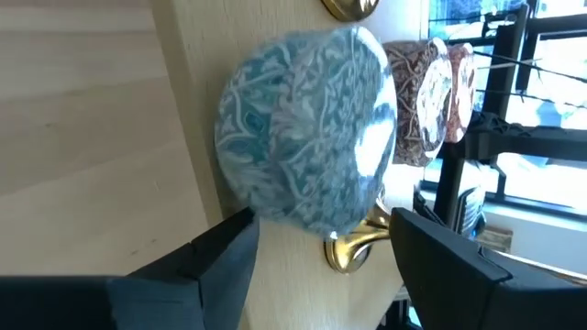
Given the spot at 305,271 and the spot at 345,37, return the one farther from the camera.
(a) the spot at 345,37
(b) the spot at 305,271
b

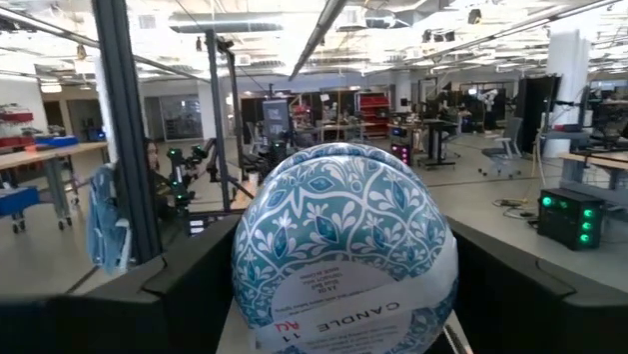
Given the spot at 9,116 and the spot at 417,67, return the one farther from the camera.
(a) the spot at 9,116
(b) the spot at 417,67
b

